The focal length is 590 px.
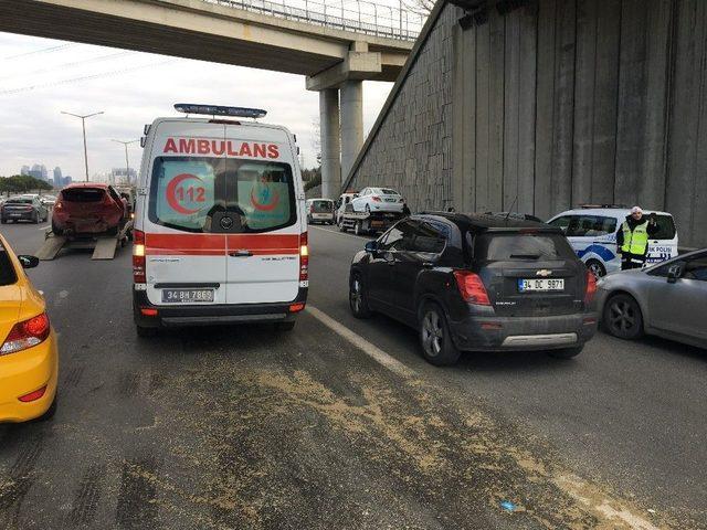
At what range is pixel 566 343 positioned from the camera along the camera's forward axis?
569cm

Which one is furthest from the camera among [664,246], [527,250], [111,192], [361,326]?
[111,192]

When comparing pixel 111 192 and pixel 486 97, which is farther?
pixel 486 97

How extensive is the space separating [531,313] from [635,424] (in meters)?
1.41

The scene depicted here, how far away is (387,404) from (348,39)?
40.8 metres

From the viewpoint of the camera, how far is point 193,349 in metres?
6.46

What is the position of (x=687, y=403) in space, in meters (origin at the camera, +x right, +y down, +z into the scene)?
(2.83, 1.17, 4.98)

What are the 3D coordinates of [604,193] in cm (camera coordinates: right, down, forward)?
(780, -221, 1827)

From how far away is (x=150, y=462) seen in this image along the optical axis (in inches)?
148

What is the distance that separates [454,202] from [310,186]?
46653 millimetres

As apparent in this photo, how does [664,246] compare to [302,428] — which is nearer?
[302,428]

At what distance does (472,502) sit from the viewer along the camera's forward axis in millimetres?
3309

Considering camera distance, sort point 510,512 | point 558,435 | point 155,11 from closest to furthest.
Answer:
point 510,512 → point 558,435 → point 155,11

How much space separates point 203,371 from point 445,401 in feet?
7.71

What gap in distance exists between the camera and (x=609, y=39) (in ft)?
59.2

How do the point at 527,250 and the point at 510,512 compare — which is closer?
the point at 510,512

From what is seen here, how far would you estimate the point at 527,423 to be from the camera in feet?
14.7

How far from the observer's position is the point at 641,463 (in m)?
3.82

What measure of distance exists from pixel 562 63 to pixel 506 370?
55.8 ft

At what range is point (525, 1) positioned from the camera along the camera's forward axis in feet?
69.8

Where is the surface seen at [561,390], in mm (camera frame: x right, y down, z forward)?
(1871, 1126, 5285)

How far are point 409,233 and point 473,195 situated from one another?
18.9 m

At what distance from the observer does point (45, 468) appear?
12.1 ft
